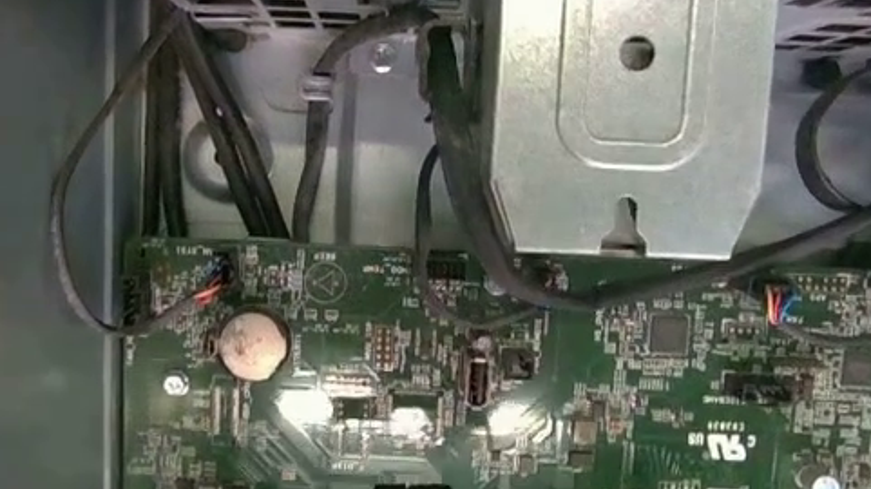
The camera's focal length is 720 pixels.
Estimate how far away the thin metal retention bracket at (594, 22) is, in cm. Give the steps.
Physical size ≈ 5.0 cm
Edges: (485, 18), (773, 30)
Apparent size = sqrt((773 - 485)^2 + (30 - 18)^2) = 288 px
Distance = focal length * physical size / apparent size = 720 * 5.0 / 288 = 12.5 cm
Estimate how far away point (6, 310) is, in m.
0.153
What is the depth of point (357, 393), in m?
0.219
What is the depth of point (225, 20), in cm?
20.5
